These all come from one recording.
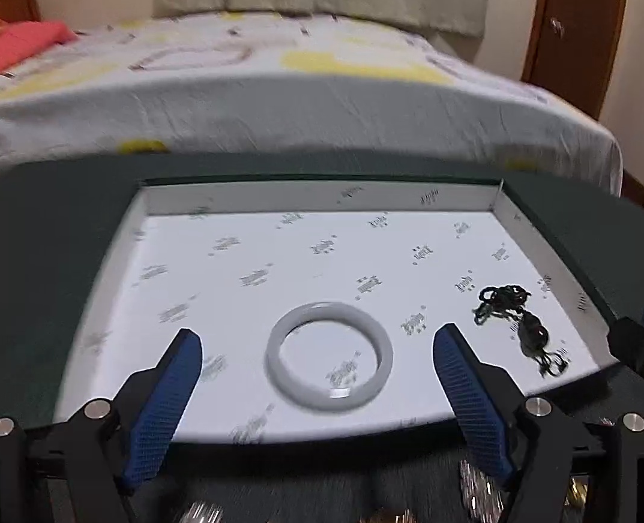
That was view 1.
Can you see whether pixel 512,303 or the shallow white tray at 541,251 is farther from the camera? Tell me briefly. Farther: the shallow white tray at 541,251
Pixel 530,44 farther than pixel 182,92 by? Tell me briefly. Around 1.186 m, I think.
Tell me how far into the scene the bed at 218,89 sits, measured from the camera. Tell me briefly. Maybe 0.435 m.
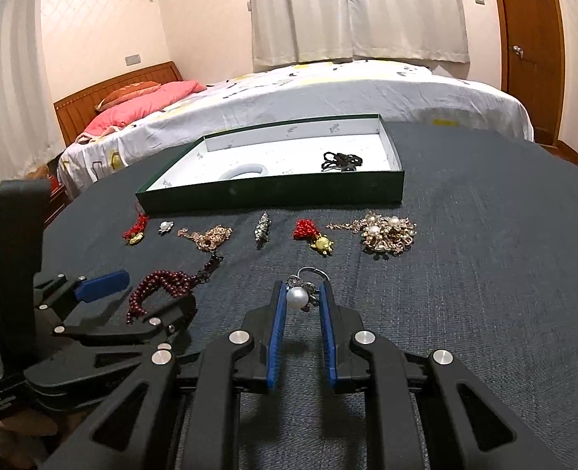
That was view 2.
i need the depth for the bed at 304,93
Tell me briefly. Maybe 0.547 m.
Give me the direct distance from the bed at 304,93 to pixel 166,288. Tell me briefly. Estimated: 0.543 m.
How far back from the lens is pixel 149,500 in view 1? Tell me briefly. Depth: 0.130 m.
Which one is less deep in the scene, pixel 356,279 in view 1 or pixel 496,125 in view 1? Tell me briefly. Pixel 356,279 in view 1 is closer to the camera.
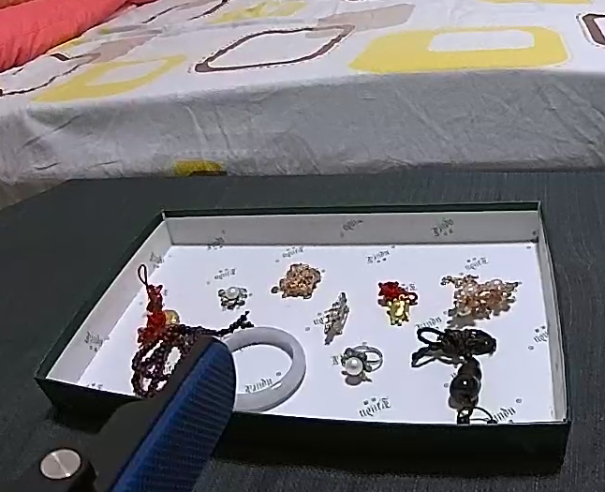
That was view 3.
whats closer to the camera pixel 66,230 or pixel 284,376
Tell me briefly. Pixel 284,376 is in front.
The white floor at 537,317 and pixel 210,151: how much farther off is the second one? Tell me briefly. Estimated 0.359 m.
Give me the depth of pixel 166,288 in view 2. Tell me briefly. It's about 0.195 m away.
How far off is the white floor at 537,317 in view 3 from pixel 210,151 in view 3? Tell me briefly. roughly 0.478 m
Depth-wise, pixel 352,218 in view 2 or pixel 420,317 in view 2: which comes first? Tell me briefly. That would be pixel 420,317 in view 2.
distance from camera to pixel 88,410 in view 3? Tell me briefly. Maybe 0.351 m.
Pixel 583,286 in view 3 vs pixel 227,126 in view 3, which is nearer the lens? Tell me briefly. Pixel 583,286 in view 3, it seems.
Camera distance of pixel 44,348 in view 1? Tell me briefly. The depth is 0.182 m.
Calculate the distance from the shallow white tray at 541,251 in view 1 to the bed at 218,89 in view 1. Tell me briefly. They're about 0.423 m apart.
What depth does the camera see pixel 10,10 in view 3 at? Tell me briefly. It's roughly 1.328 m from the lens.
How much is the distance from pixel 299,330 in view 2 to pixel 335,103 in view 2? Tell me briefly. Roughly 0.542 m.
